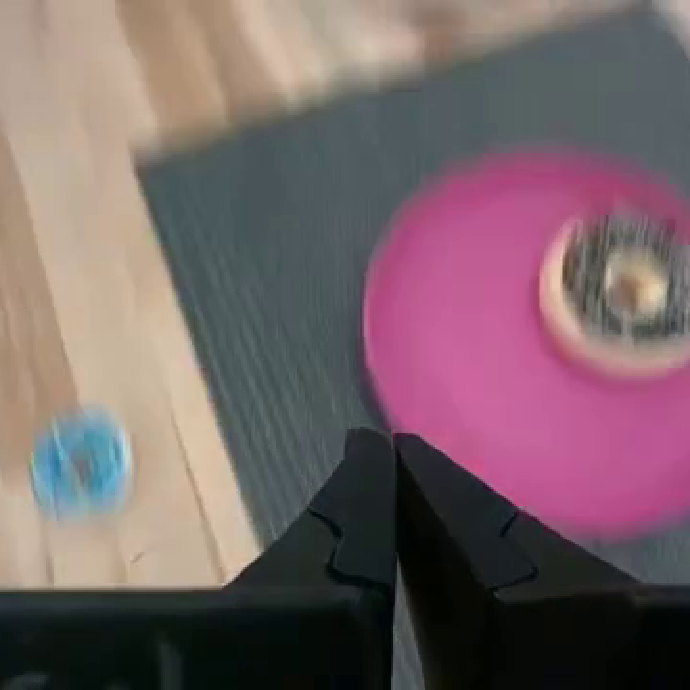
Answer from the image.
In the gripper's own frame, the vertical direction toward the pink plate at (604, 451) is down.
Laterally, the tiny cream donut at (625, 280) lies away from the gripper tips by 5.1 in to the right.
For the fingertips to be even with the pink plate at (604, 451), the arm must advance 6.6 in.
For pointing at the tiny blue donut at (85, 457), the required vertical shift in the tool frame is down.
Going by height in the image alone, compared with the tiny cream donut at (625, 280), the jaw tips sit lower.
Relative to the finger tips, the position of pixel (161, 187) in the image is higher.
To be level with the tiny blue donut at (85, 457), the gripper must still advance 6.2 in.
